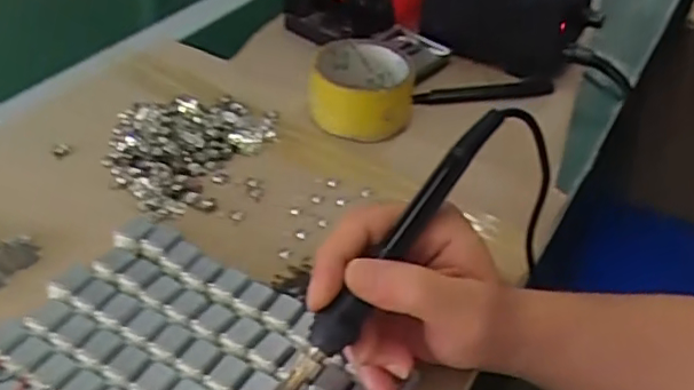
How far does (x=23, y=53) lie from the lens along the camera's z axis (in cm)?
109.1

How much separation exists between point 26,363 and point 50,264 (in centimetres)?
8.8

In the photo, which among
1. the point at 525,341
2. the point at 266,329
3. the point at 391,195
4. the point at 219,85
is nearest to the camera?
the point at 525,341

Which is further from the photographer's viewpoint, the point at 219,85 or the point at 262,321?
the point at 219,85

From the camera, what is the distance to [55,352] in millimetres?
366

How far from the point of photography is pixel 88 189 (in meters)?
0.495

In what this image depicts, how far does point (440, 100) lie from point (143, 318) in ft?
1.096

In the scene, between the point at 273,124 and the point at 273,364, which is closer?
the point at 273,364

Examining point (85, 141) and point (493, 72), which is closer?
point (85, 141)

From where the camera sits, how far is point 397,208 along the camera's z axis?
1.088ft

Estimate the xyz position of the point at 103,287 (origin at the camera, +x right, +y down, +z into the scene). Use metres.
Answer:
(-0.145, 0.055, 0.401)

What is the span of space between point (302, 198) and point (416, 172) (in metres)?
0.097

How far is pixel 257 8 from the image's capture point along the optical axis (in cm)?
67.8

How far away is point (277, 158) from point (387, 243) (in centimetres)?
23.5

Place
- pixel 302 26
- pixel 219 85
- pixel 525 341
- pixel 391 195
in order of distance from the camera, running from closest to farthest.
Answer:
pixel 525 341, pixel 391 195, pixel 219 85, pixel 302 26

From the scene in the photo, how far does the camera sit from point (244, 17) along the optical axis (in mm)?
696

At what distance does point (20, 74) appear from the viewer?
113.4cm

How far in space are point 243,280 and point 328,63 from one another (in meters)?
0.243

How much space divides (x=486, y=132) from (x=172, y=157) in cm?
26.5

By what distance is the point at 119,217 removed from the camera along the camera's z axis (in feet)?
1.565

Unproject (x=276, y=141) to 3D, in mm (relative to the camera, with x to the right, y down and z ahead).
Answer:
(-57, -44, 549)

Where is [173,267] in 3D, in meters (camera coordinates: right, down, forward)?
(-0.108, 0.045, 0.417)

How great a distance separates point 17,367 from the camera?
35.6 cm
